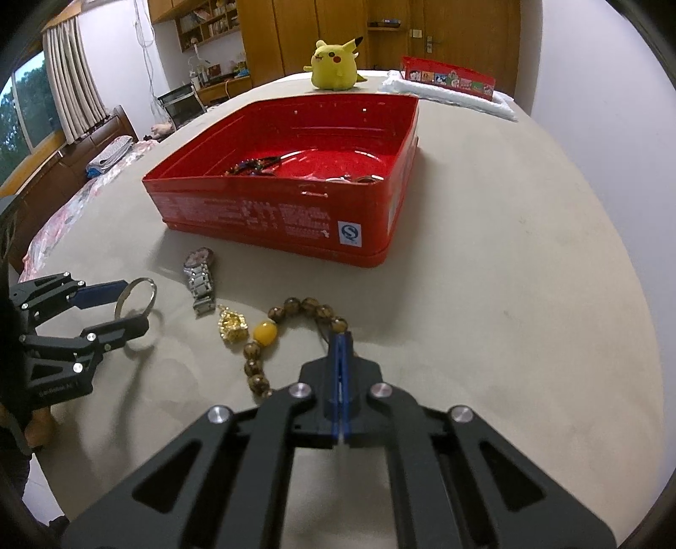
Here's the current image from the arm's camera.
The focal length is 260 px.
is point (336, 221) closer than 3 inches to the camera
no
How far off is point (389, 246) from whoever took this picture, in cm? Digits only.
19.2
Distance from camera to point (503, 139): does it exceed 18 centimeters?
yes
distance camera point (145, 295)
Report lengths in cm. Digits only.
18.7
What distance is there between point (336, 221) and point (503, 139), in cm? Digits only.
40.3
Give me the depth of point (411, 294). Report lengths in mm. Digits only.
167
